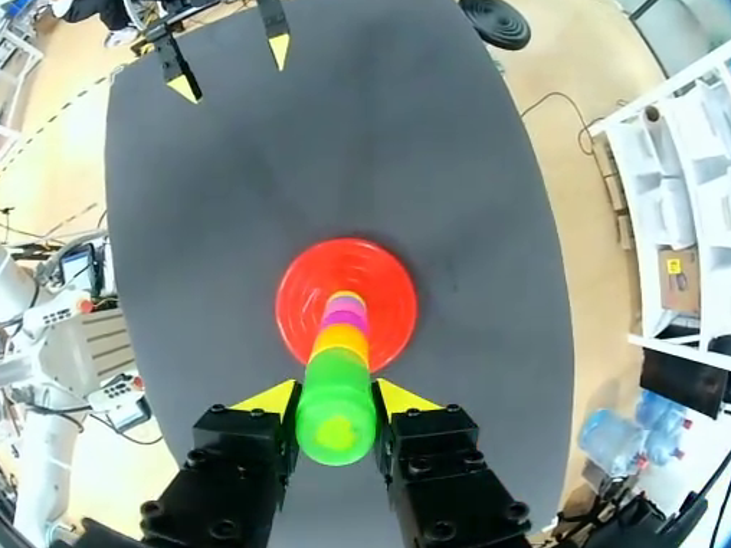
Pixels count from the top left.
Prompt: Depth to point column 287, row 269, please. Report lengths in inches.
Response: Somewhere near 14.7 in.

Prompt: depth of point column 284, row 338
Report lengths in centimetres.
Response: Depth: 35.2 cm.

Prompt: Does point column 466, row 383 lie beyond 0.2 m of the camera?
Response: Yes.

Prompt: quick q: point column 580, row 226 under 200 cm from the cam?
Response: Yes.

